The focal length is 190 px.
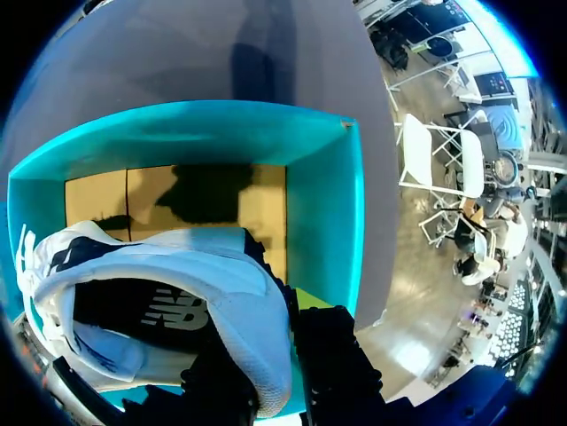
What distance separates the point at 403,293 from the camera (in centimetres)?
157.9

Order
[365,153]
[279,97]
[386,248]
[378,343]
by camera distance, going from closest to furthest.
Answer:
1. [279,97]
2. [365,153]
3. [386,248]
4. [378,343]

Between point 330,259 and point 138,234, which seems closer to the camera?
point 330,259

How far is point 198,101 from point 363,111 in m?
0.301

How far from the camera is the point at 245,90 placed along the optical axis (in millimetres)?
214

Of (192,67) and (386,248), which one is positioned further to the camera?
(386,248)

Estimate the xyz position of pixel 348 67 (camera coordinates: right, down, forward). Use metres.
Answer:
(0.128, -0.290, 0.258)

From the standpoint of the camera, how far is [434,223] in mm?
1676

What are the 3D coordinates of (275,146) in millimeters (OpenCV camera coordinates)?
(-6, -62, 157)

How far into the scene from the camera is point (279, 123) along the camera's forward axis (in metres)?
0.108

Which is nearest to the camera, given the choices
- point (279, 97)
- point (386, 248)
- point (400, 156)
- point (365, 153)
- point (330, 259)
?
point (330, 259)

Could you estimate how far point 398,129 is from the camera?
3.916ft

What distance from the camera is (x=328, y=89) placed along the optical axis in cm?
25.0

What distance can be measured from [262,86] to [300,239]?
21.7 cm

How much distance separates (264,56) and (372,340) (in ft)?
7.418

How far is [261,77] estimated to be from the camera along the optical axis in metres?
0.218

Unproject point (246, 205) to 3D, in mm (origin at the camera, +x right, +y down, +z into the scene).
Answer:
(-44, -15, 227)

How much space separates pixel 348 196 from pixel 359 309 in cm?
29.6

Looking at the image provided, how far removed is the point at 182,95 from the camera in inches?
7.40

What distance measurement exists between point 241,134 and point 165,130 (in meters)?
0.055

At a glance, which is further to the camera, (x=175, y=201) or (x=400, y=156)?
(x=400, y=156)

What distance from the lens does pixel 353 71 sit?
10.32 inches

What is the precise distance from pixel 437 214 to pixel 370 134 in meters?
2.124
